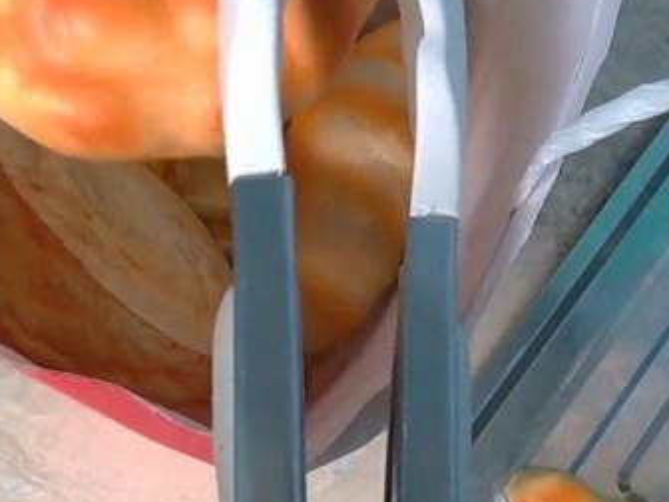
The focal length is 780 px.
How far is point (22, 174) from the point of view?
189mm

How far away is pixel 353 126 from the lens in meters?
0.238

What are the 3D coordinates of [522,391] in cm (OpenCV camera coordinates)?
(9.2, 6.9, 37.8)

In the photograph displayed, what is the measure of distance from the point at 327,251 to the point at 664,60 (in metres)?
0.290

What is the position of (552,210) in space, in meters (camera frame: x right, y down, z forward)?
(0.112, -0.020, 0.405)

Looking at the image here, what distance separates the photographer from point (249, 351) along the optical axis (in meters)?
0.085

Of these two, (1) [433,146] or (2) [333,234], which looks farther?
(2) [333,234]

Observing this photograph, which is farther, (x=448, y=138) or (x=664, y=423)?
(x=664, y=423)

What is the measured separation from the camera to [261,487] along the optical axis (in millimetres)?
82

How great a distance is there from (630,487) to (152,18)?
1.102 ft

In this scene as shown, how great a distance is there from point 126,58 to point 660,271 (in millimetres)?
341

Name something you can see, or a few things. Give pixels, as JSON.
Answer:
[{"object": "ring-shaped fake bread", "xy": [28, 16]}]

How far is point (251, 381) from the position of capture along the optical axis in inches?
3.32

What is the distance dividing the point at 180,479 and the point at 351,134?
19.7 cm

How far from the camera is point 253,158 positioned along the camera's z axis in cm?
9.2

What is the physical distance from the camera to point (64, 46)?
125 mm

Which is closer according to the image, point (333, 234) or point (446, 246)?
point (446, 246)

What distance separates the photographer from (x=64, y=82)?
0.419ft
